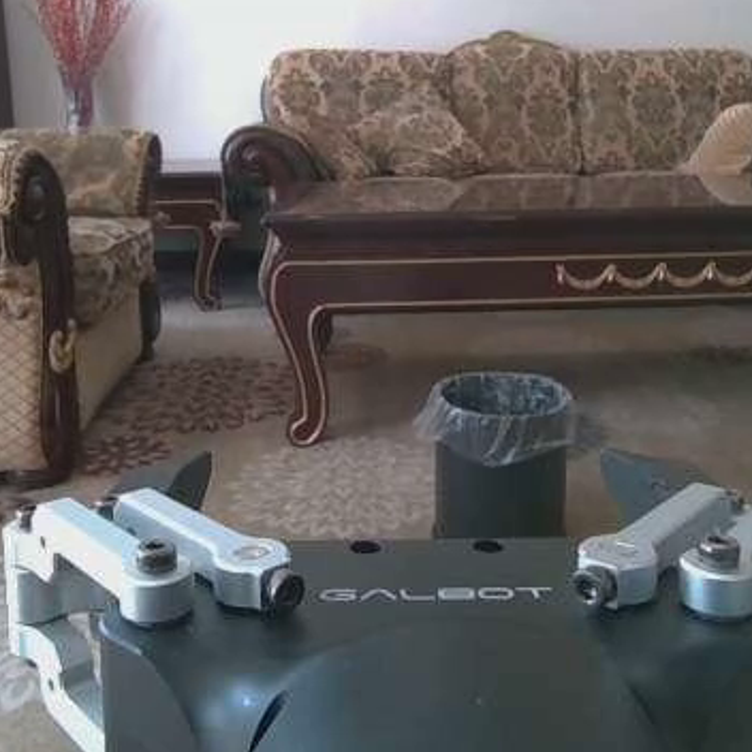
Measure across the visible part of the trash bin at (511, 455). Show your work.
True size ~ 19.8 cm
Edges: (436, 455), (565, 455)
Size in pixels = 565 - 436 = 129 px
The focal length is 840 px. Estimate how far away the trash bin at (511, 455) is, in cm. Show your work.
Distance = focal length * true size / size in pixels = 840 * 19.8 / 129 = 128.9 cm
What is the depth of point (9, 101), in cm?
361.4
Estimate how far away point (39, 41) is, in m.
3.62
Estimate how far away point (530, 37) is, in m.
3.69
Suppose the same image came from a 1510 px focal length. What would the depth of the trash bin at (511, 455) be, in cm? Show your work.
Distance = focal length * true size / size in pixels = 1510 * 19.8 / 129 = 231.8 cm
